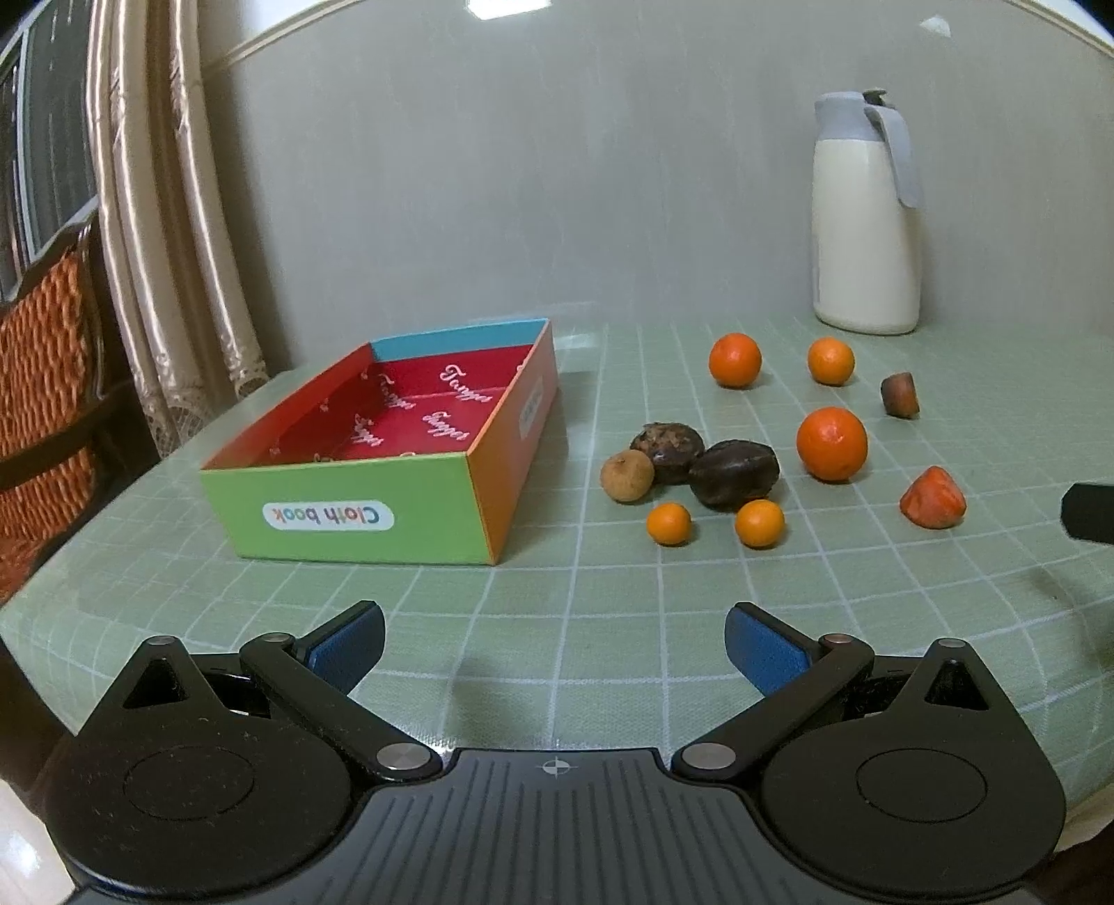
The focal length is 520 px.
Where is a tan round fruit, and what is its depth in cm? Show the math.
Position in the image: (628, 474)
Endpoints: (603, 489), (652, 464)
Apparent size = sqrt((652 - 603)^2 + (489 - 464)^2) = 55 px
Physical size: about 2.7 cm
Distance from the camera = focal length * physical size / apparent size = 520 * 2.7 / 55 = 25.5 cm
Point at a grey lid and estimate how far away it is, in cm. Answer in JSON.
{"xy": [842, 118], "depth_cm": 36.1}
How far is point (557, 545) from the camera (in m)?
0.24
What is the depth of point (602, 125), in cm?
50.2
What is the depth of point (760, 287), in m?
0.57
